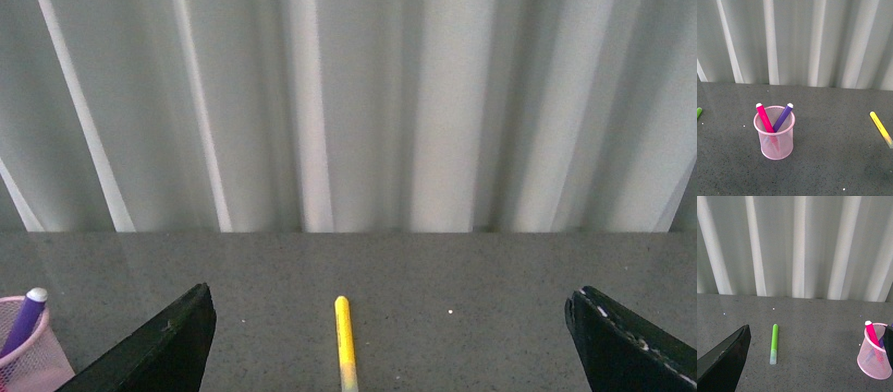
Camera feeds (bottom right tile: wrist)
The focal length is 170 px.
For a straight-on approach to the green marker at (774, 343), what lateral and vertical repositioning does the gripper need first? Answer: left 7.8 cm, then down 26.2 cm
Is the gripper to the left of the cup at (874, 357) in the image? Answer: yes
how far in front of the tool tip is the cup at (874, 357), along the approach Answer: 16.6 cm
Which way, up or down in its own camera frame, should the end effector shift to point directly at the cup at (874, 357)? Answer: down
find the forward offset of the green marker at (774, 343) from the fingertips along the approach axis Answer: 24.8 cm
